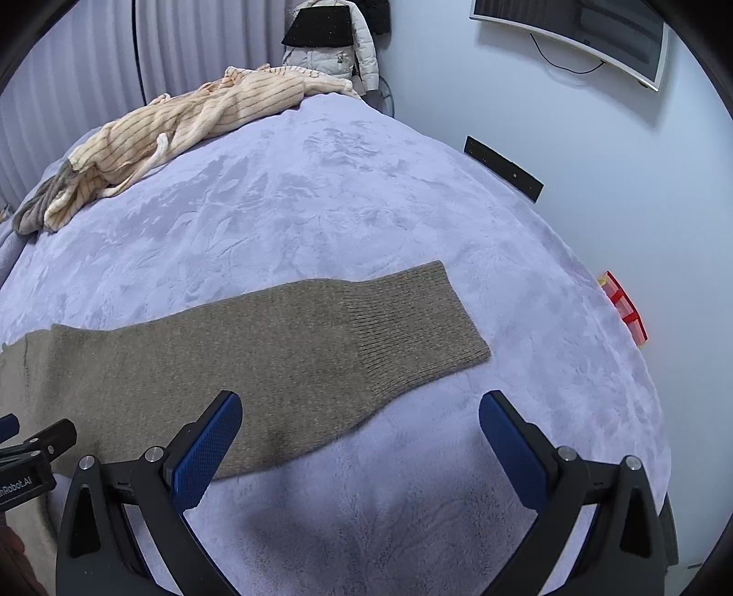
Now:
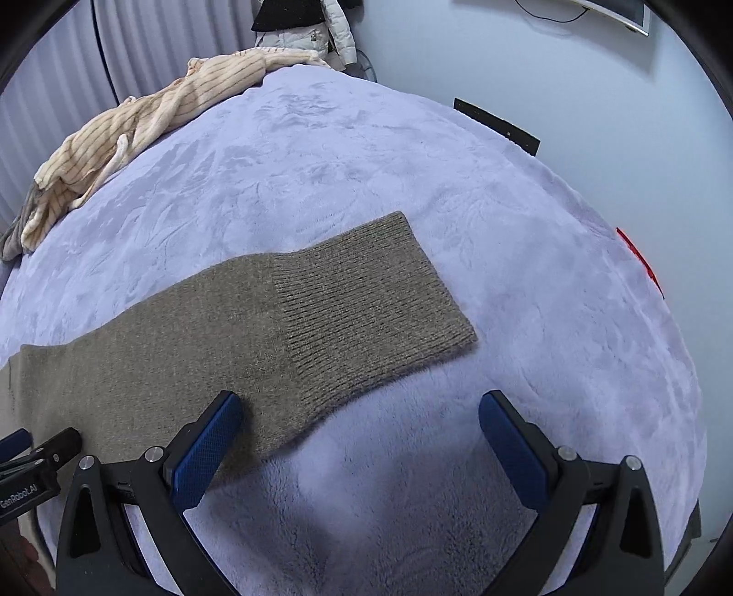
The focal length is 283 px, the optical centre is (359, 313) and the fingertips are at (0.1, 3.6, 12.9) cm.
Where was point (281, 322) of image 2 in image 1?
[353, 334]
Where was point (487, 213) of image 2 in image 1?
[500, 267]
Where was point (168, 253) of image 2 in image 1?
[232, 263]
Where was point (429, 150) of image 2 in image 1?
[458, 208]
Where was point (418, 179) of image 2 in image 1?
[450, 233]
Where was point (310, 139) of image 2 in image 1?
[360, 181]
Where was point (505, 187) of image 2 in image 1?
[514, 246]
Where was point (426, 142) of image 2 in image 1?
[456, 200]
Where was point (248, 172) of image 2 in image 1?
[308, 203]
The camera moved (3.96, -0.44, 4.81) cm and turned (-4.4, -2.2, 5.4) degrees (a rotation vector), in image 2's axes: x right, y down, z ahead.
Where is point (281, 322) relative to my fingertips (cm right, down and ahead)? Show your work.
Match in image 1: (353, 334)
Lens distortion: small
With the camera's turn undone = (353, 334) rotated by (4.4, 2.2, -5.4) degrees = (365, 312)
Parallax in x = 365 - 281 = 84 px
Pixels from centre = 365 - 359 = 6 px
Depth = (focal length * move right - pixels from centre * move ahead) / parallax = (283 * 3.96 - 6 * 4.81) / 84 = (1120.68 - 28.86) / 84 = 1091.82 / 84 = 13.0 cm
Right of the camera = (x - centre x) * depth / focal length = (281 - 359) * 13.0 / 283 = -3.6 cm
Down from the camera = (y - centre y) * depth / focal length = (322 - 313) * 13.0 / 283 = 0.4 cm
Offset = (right, down, depth) - fingertips = (-3.6, 0.4, 13.0) - (0.1, 3.6, 12.9) = (-3.7, -3.2, 0.1) cm
Would closing now pinch that exact spot? no
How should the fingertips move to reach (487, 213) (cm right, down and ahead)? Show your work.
Match in image 1: (500, 267)
Lens distortion: too large to triangulate
Depth by eye: about 14.7 cm
Right of the camera: about 7.5 cm
Down from the camera: about -5.9 cm
Offset = (right, down, depth) - fingertips = (7.5, -5.9, 14.7) - (0.1, 3.6, 12.9) = (7.4, -9.5, 1.8) cm
Would closing now pinch that exact spot? no
